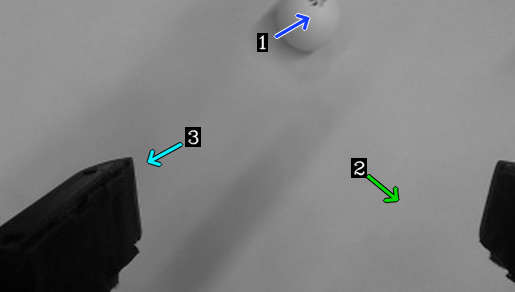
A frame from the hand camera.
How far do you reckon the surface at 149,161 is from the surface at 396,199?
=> Looks like 16.1 cm.
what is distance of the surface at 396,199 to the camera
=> Around 22.2 cm.
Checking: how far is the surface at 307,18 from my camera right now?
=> Roughly 20.5 cm.
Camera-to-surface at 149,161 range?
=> That's 22.2 cm.
